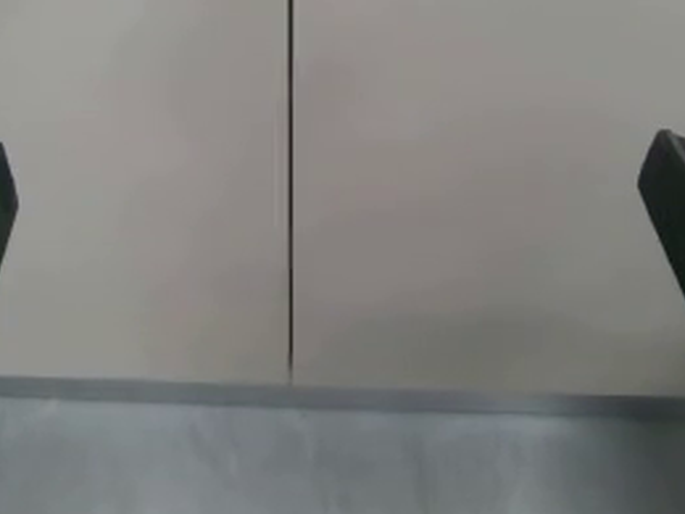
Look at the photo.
- How far is pixel (599, 246) from where the picture was taken?
- 61.9 cm
- Which is the more faraway one, pixel (559, 351) or pixel (541, 423)?
- pixel (541, 423)
- Please report the distance between the lens and pixel (167, 462).
- 78.4 cm
- How long would a straight line from pixel (559, 351) to pixel (649, 433) be?
- 20.2 cm
- Compute the depth of pixel (649, 433) in camera coordinates.
- 84.6 cm
- Would you say pixel (607, 183) is behind pixel (475, 475), depth-wise, from the camera's view? Answer yes or no.
- no
